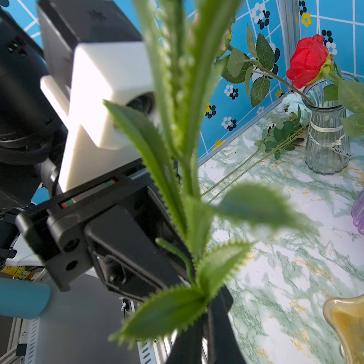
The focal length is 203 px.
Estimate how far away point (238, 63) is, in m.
0.307
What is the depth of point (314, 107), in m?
0.403
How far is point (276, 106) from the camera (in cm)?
73.7
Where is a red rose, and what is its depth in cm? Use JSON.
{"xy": [309, 60], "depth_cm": 33.3}
